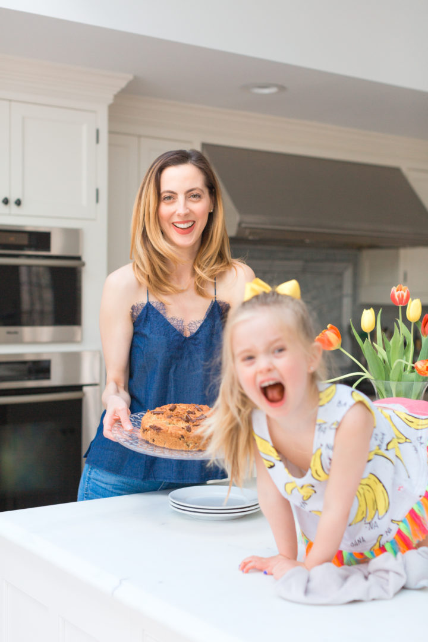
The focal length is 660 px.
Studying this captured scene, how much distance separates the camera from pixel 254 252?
3.88 meters

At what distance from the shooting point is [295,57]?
2.75 m

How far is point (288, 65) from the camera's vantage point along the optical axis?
2.74 meters

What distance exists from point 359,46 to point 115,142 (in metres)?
1.20

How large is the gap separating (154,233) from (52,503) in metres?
1.84

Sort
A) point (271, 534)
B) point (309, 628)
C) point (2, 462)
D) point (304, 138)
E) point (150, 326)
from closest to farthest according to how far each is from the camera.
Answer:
point (309, 628) < point (271, 534) < point (150, 326) < point (2, 462) < point (304, 138)

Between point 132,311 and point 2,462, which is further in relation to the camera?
point 2,462

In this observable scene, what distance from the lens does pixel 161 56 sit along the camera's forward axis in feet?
8.64

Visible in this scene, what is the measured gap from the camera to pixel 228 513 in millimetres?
1046

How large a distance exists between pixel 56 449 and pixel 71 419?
0.14 m

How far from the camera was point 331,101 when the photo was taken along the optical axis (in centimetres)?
326

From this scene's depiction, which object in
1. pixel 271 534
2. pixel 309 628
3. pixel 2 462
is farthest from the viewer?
pixel 2 462

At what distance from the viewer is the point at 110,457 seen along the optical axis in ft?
4.31

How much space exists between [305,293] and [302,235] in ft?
2.37

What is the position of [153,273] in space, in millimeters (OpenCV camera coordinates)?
(-122, -95, 1333)

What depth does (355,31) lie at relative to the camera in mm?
2941

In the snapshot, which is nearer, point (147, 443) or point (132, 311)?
point (147, 443)

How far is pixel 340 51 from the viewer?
2.88 m

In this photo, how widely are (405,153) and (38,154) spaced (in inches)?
93.4

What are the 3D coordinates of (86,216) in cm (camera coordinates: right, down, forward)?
(-55, -45, 286)

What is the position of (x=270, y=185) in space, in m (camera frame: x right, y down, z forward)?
(0.30, -0.71, 3.46)

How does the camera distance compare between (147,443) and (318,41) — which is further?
(318,41)

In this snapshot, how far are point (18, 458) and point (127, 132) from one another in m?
1.60
